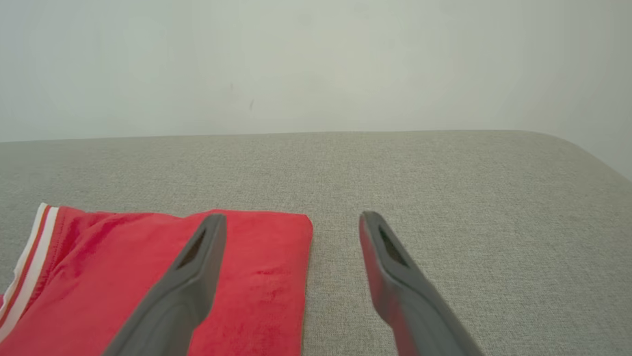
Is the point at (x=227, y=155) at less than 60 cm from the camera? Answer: Yes
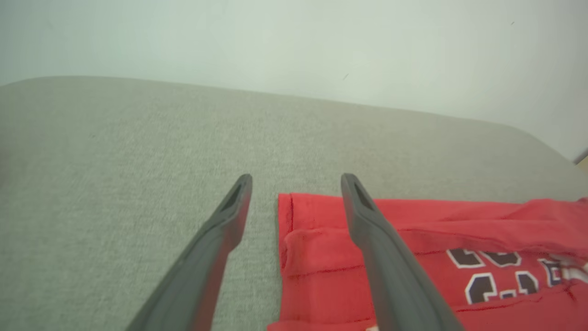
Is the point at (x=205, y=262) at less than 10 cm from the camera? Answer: Yes
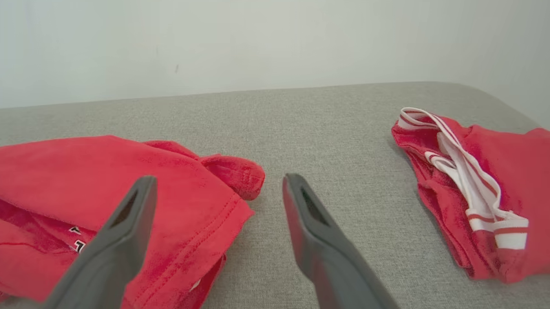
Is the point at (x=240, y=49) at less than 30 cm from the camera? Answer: No
